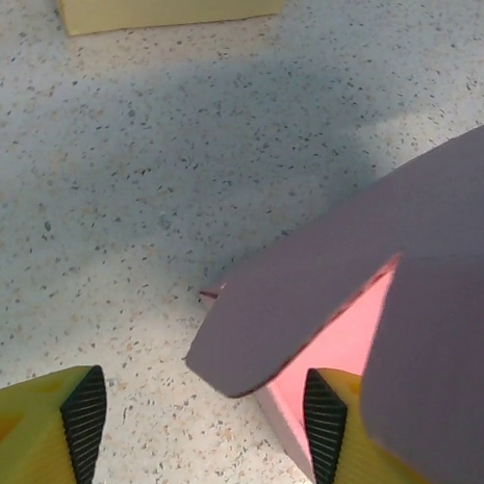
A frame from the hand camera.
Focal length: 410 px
Where do I need to move, side to side and up and down, to be pointing at the pale yellow box located at column 88, row 11?
A) 70 mm to the right and 85 mm down B) 70 mm to the left and 85 mm down C) 70 mm to the left and 85 mm up D) 70 mm to the right and 85 mm up
C

Give the along-axis distance from the fingertip plane to the pale yellow box located at column 88, row 11.
A) 135 mm B) 315 mm C) 88 mm D) 206 mm
D

